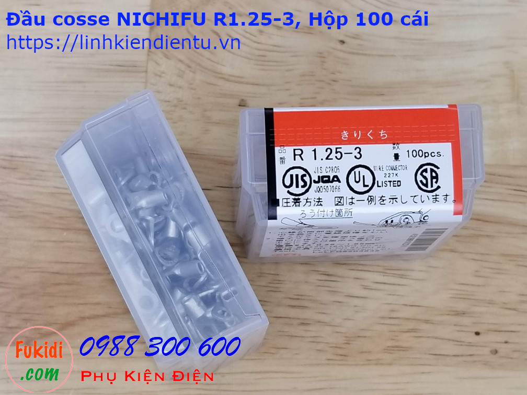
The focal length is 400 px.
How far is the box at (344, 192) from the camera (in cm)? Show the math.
Opposite edges: (235, 183), (484, 176)
Real span: about 6.7 cm
Span in pixels = sqrt((484 - 235)^2 + (183 - 176)^2) = 249 px
Distance from the camera = focal length * real span / span in pixels = 400 * 6.7 / 249 = 10.8 cm
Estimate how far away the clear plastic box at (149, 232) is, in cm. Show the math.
Opposite edges: (96, 115), (222, 365)
Real span: about 6.6 cm
Span in pixels = sqrt((222 - 96)^2 + (365 - 115)^2) = 280 px
Distance from the camera = focal length * real span / span in pixels = 400 * 6.6 / 280 = 9.4 cm
